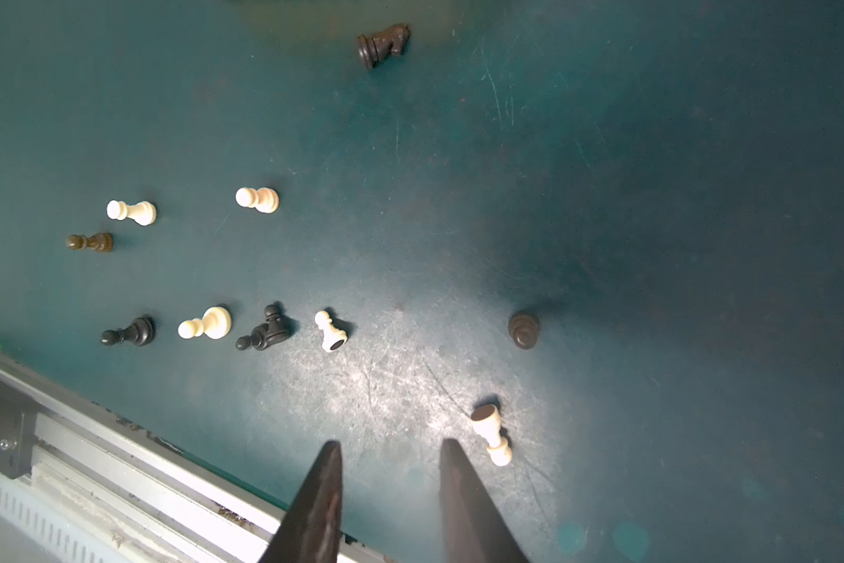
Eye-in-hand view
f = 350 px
am i left of the fallen cream pawn at <491, 434>
Return a boolean.
Answer: true
How much does the wrist need to advance for the fingertips to be even with the fallen cream pawn at <491, 434>?
Answer: 7.1 cm
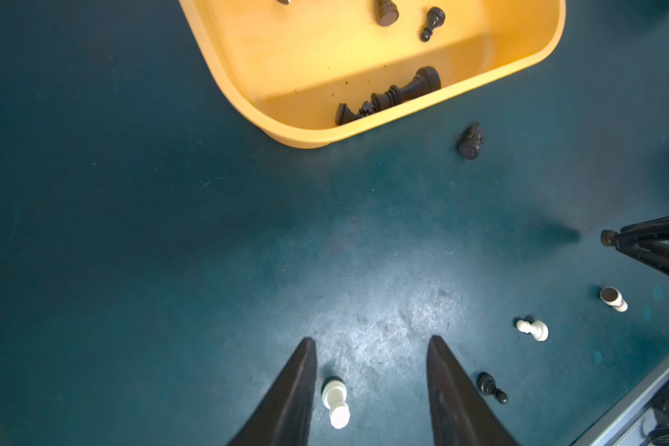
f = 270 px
am i left of the yellow storage box at <314, 47>
Return a boolean.
Answer: false
How much does the wrist need to advance for the fingertips to be even with the yellow storage box at <314, 47>?
Answer: 16.5 cm
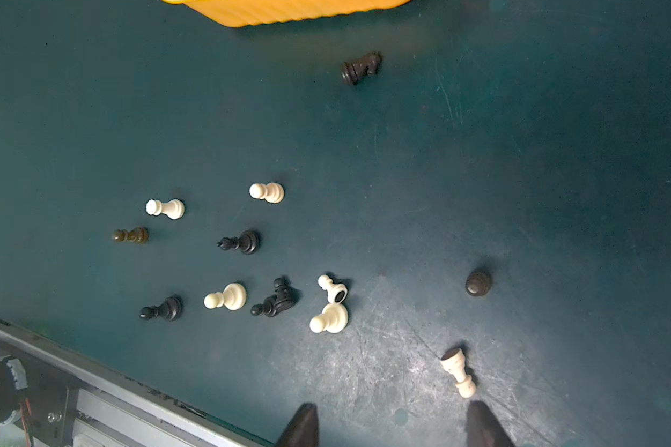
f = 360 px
am i left of the dark brown pawn at <479, 282>
Return a boolean.
Answer: true
How much does the wrist need to advance for the fingertips to be even with the dark brown pawn at <479, 282>?
Answer: 13.0 cm
